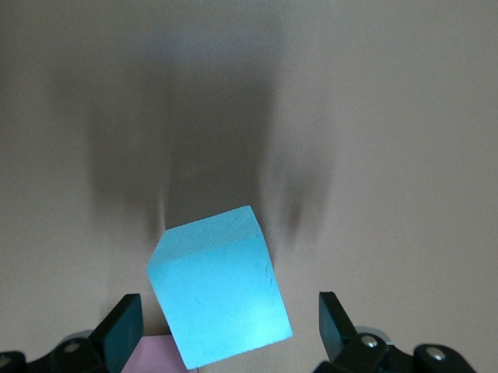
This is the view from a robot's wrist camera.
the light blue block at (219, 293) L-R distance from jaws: left 0.5 cm
